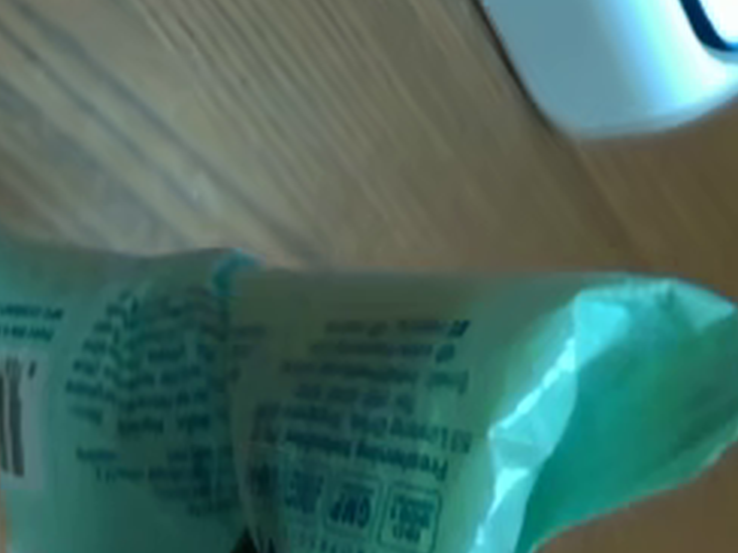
front-most of the point at x=648, y=155, the point at x=306, y=191: The point at x=306, y=191.
lens-to-point at x=452, y=355 distance: 7.4cm.
the point at x=461, y=206/the point at x=49, y=418 closer to camera: The point at x=49, y=418.
farther object (the point at x=213, y=179 | the point at x=128, y=376): The point at x=213, y=179.
